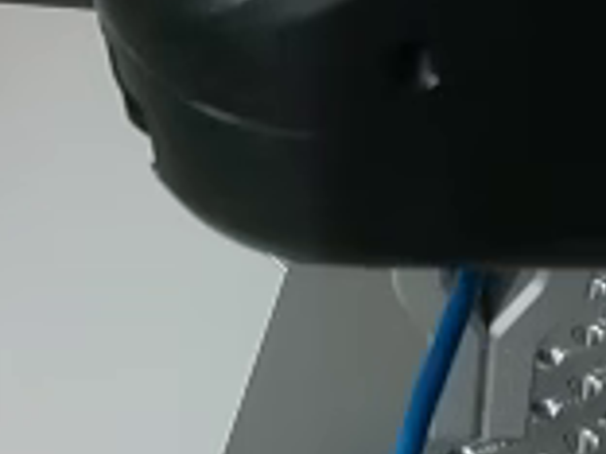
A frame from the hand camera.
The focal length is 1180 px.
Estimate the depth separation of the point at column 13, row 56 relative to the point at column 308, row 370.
136.6 cm
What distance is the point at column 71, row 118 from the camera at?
156.6 cm
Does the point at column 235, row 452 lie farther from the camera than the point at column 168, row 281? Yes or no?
no
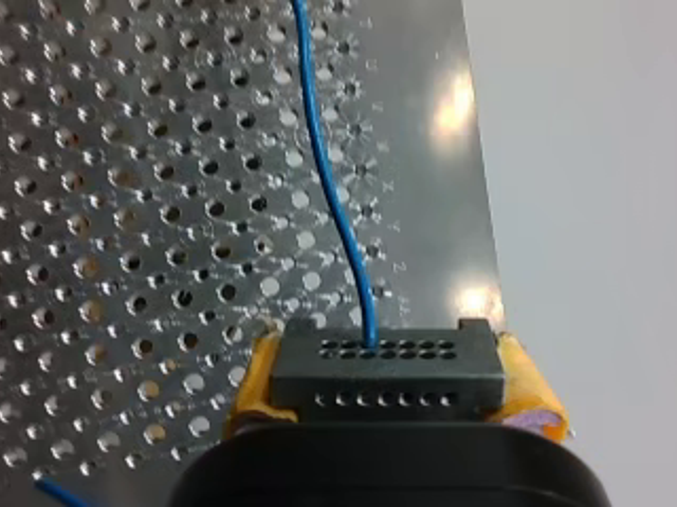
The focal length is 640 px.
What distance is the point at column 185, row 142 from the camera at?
30.3 cm
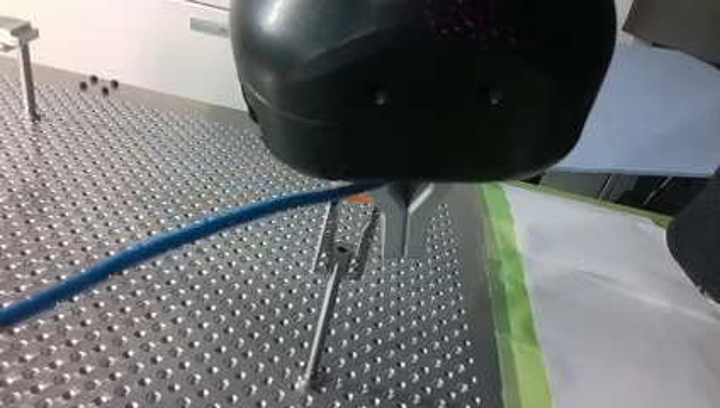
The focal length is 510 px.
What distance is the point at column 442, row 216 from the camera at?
63.3 cm
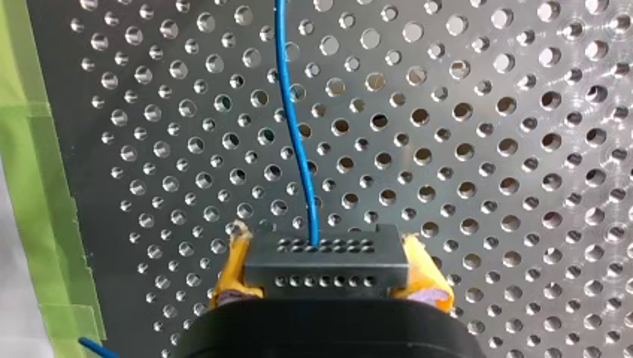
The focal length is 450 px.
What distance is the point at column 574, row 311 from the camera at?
24.2 cm
